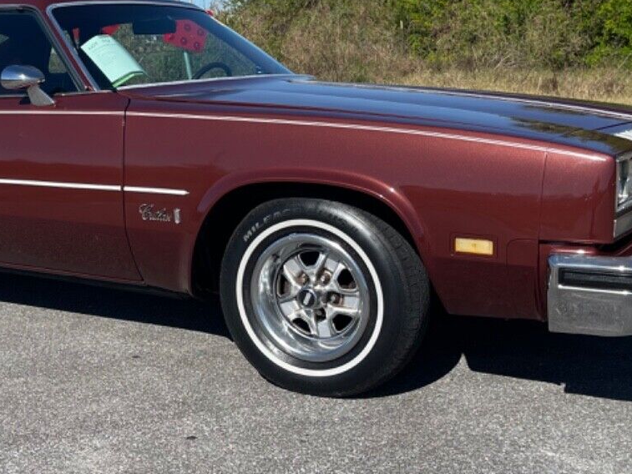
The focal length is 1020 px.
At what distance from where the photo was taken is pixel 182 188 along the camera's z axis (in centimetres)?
381

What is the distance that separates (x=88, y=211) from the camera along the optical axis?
401 centimetres

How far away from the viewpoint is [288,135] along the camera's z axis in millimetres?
3649

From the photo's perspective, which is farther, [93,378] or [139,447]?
[93,378]

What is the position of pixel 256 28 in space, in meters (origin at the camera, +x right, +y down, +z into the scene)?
(-1.11, -3.92, 19.06)

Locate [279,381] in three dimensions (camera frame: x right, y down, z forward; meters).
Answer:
(-0.14, 0.53, 3.83)

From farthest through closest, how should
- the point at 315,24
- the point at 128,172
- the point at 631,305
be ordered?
1. the point at 315,24
2. the point at 128,172
3. the point at 631,305

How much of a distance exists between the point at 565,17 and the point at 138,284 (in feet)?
72.7

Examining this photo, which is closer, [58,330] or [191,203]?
[191,203]

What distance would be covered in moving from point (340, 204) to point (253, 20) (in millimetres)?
16305

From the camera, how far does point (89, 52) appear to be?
4246mm

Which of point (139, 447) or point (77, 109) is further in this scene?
point (77, 109)

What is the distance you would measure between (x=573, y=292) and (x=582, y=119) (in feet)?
2.98

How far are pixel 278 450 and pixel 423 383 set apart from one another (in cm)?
82

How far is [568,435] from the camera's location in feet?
11.6

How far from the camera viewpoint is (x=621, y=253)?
345cm

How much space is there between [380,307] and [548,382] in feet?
2.74

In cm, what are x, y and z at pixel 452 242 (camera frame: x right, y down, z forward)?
(44, 1, 347)

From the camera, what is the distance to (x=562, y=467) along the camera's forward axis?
10.8 ft

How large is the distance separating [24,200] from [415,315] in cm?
169

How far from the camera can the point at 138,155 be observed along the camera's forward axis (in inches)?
153

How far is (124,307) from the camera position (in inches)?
194

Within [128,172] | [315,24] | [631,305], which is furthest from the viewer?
[315,24]
